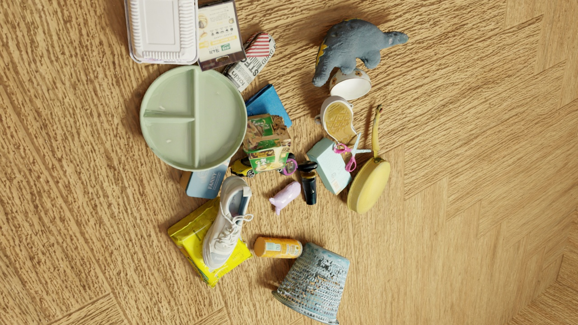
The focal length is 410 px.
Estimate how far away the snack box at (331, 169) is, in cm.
123.1
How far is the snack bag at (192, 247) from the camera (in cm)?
109.4
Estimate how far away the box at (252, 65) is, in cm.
95.7
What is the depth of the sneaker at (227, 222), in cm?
100.0
